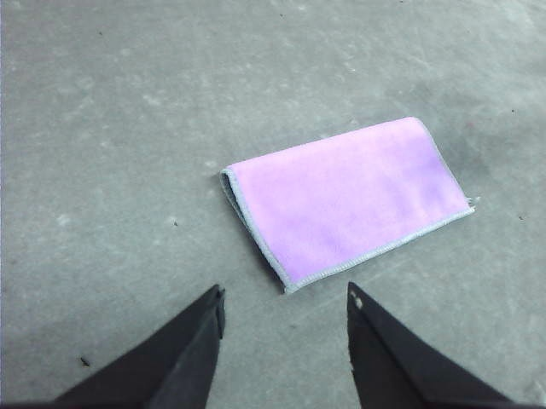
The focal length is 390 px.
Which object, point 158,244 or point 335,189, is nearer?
point 158,244

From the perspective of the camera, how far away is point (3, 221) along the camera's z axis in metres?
0.283

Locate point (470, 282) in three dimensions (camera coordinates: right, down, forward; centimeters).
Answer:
(16.9, 7.1, 35.4)

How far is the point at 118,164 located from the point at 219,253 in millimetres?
118

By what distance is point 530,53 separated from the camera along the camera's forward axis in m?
0.637

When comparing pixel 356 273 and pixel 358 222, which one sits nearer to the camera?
pixel 356 273

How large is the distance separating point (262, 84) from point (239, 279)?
0.762 ft

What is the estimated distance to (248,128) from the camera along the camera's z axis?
393 mm

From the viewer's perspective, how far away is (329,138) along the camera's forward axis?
0.400 metres

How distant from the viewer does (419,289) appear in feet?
1.104

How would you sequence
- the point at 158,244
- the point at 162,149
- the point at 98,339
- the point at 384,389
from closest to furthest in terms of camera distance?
the point at 384,389 → the point at 98,339 → the point at 158,244 → the point at 162,149

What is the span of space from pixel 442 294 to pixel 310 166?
164 millimetres

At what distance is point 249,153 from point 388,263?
165 millimetres

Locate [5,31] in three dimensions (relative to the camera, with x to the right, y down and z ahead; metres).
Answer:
(-0.277, -0.171, 0.383)

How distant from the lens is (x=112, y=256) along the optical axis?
11.37 inches

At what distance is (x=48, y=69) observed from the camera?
0.370 metres

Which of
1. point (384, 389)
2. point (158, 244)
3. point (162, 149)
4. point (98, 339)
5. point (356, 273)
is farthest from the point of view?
point (162, 149)

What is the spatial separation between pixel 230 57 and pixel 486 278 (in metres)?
0.353

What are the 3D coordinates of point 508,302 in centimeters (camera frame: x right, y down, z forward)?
(20.2, 8.9, 35.2)

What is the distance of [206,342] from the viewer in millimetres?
102

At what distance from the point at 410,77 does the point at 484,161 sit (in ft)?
0.477

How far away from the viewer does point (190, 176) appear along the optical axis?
0.344 meters

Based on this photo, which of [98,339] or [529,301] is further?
[529,301]
